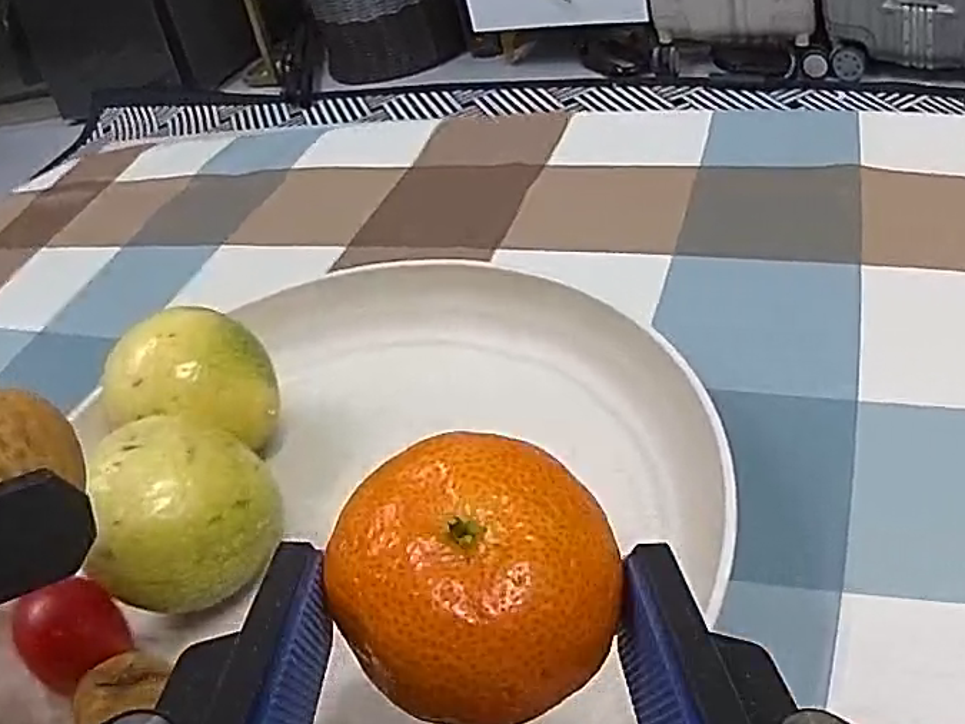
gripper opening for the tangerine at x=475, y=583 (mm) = 44
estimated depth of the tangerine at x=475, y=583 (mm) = 121
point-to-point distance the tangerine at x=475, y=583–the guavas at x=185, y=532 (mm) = 134
